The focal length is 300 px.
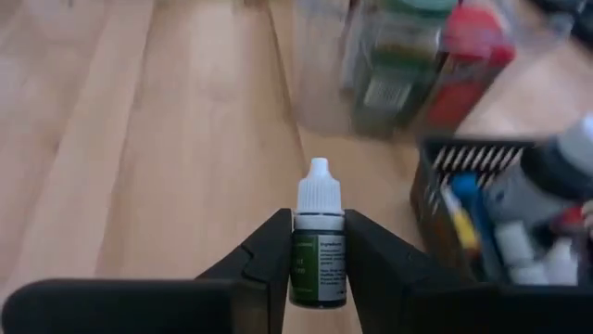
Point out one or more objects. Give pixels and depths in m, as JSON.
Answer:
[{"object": "black basket", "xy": [435, 189], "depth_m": 0.173}, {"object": "small dark-green dropper bottle", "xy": [319, 243], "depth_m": 0.091}]

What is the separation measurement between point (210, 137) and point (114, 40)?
17.5cm

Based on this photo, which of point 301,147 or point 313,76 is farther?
point 313,76

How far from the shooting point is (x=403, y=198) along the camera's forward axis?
0.225 meters

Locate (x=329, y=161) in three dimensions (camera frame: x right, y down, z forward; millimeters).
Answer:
(28, -5, 239)

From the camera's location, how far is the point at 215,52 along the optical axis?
31.2 centimetres

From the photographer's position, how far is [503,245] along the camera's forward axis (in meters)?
0.170

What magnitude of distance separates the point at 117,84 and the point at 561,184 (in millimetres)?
331

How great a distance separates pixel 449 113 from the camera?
0.235 m

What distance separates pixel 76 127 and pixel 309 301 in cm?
24.7

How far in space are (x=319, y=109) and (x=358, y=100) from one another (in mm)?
48

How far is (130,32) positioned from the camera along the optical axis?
0.321 metres

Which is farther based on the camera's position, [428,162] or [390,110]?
[390,110]

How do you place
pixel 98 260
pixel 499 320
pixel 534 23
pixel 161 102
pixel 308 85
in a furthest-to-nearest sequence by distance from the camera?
pixel 534 23, pixel 308 85, pixel 161 102, pixel 98 260, pixel 499 320

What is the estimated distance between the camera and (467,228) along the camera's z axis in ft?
0.548

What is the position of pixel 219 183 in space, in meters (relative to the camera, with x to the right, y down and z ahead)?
(-0.055, 0.011, 0.220)

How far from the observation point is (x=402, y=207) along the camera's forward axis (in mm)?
220

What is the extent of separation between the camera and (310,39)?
340 mm
